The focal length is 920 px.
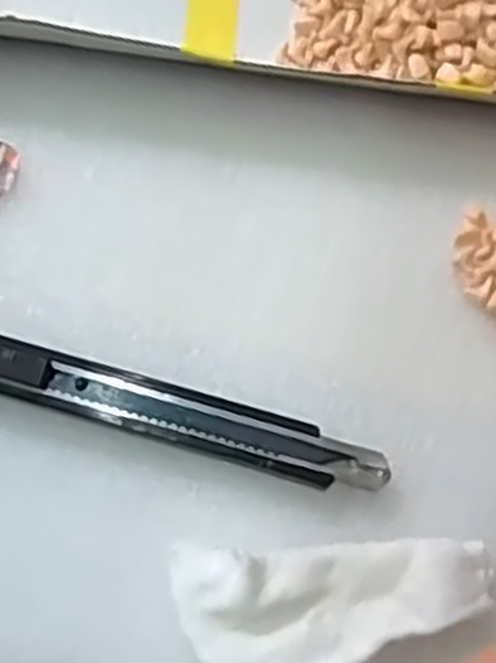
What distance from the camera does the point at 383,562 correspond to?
0.22 m

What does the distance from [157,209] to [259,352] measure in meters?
0.05

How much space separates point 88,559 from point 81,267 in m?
0.08

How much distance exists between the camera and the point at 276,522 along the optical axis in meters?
0.23

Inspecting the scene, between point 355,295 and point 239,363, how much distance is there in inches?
1.56

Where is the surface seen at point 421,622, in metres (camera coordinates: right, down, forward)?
(0.040, 0.068, 0.216)

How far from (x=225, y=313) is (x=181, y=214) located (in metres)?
0.03

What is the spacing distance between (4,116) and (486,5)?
143 mm

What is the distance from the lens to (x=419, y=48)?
0.27 meters

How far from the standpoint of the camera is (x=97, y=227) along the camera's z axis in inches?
10.11

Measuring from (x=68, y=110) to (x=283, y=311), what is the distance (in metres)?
0.09

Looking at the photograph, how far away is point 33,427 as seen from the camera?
0.24m

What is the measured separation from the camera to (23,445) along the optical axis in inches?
9.24

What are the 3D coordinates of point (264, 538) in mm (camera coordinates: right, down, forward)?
(4, 51, 229)

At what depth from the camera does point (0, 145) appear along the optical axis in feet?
0.87

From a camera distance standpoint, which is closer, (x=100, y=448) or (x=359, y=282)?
(x=100, y=448)

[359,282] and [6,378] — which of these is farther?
[359,282]

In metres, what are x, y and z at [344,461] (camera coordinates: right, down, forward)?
(0.024, 0.033, 0.233)

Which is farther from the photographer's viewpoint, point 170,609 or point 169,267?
point 169,267

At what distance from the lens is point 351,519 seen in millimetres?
232

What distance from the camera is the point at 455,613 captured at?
0.22 meters
